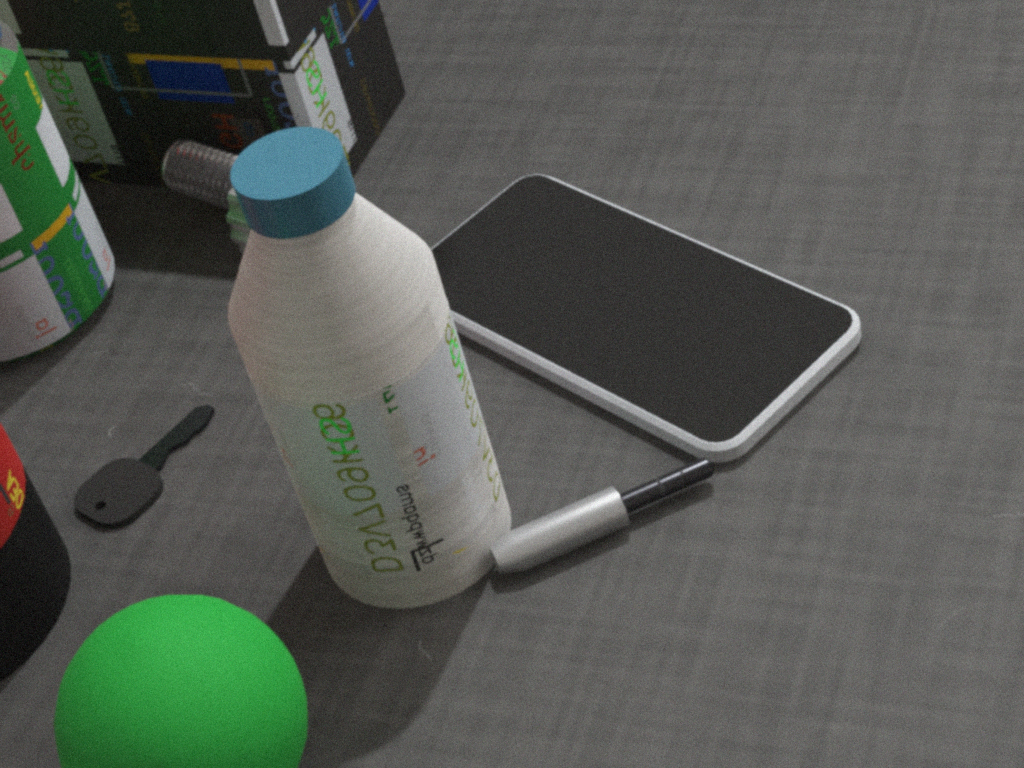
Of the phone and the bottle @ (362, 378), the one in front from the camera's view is the bottle.
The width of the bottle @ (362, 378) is 57 millimetres.
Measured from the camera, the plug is 591 millimetres away.
